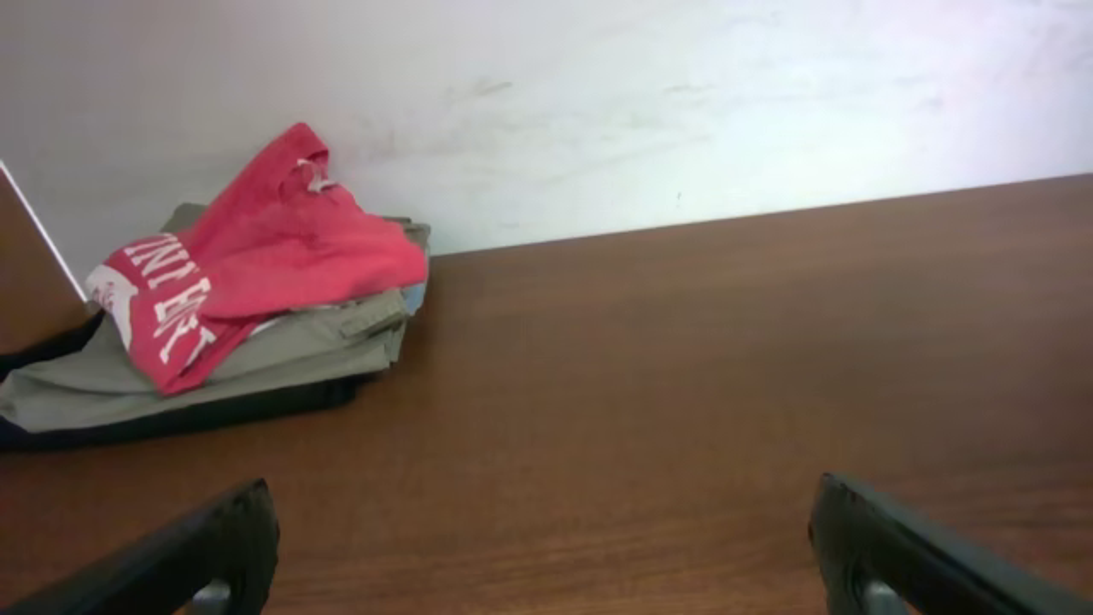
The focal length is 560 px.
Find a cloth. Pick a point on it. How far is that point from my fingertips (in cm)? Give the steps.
Where the fingertips would meet: pixel (543, 505), depth ~ 9.5 cm
Cloth: pixel (282, 250), depth ~ 44.6 cm
Ahead = object depth - fingertip depth = 44.6 - 9.5 = 35.1 cm
Right of the fingertips ~ -21.4 cm
Down from the fingertips ~ -8.1 cm
Distance = sqrt(ahead**2 + right**2 + down**2) = sqrt(35.1**2 + (-21.4)**2 + (-8.1)**2) = 41.9 cm
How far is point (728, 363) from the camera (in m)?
0.400
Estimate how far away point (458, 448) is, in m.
0.359
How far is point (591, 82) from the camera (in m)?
0.550
